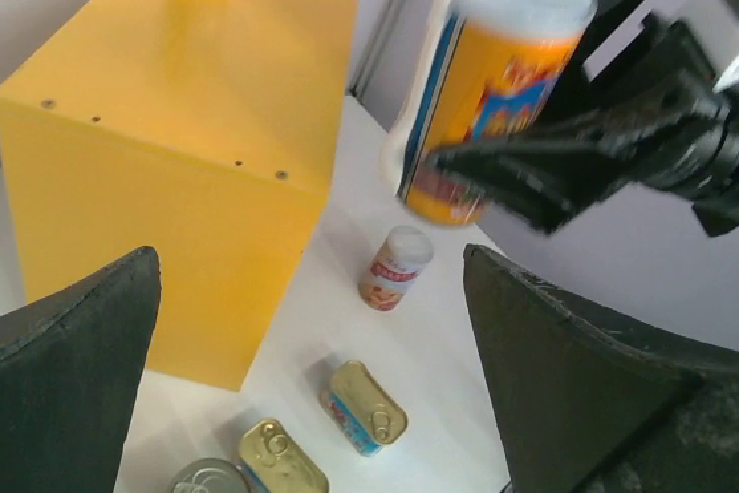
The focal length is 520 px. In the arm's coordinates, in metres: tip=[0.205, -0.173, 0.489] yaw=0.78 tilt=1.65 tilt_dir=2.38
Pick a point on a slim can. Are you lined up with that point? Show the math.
Slim can: at (514, 8)
Spot straight below the gripper: below the image
Error right in the image: about 0.076 m
Error up in the image: about 0.114 m
Image right, in the arm's axes = (cos(yaw), sin(yaw)) = (cos(0.78), sin(0.78)) = (0.711, 0.703)
Image up, in the arm's axes = (-sin(yaw), cos(yaw)) = (-0.703, 0.711)
Move = error right * image right + error up * image up = 0.076 * (0.711, 0.703) + 0.114 * (-0.703, 0.711) = (-0.026, 0.134) m
Goal = tip + move = (0.205, -0.173) + (-0.026, 0.134) = (0.179, -0.039) m
Length of the move = sqrt((-0.026)^2 + 0.134^2) = 0.136 m
Lined up (within 0.02 m)? 0.136 >= 0.02, so no
